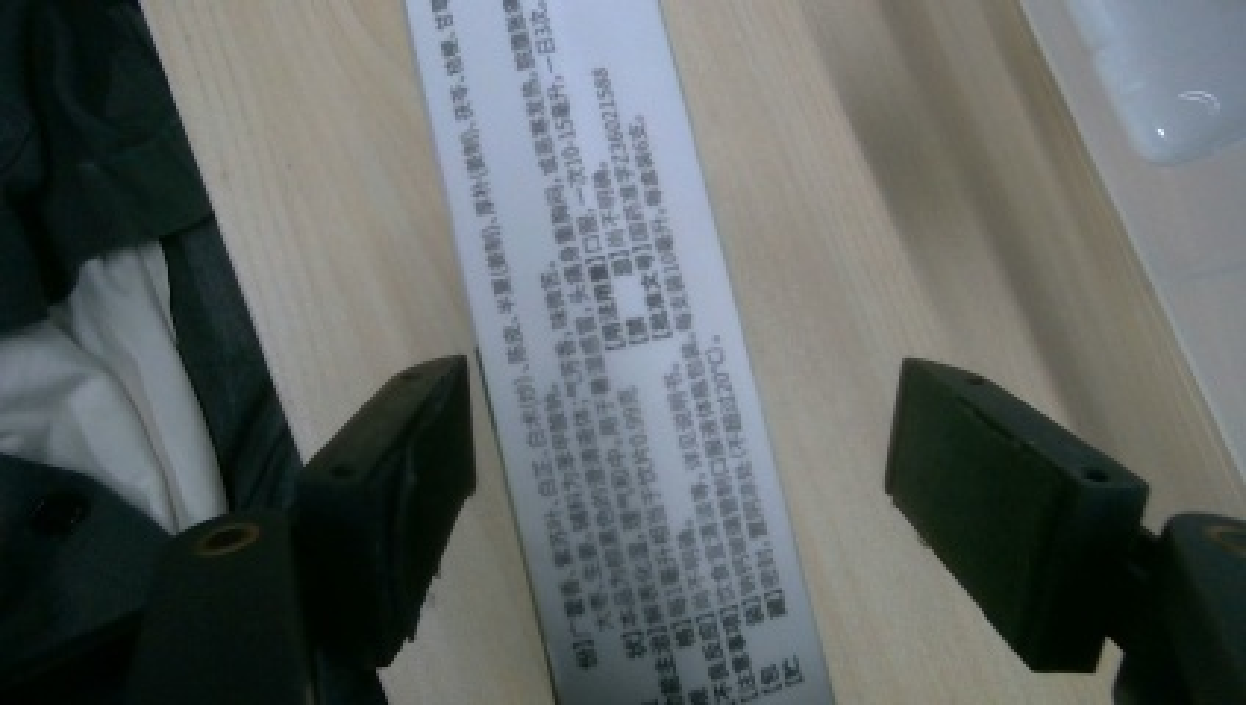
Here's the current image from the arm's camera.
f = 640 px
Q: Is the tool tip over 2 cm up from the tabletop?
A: yes
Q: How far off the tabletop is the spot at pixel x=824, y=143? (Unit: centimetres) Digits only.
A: 0.0
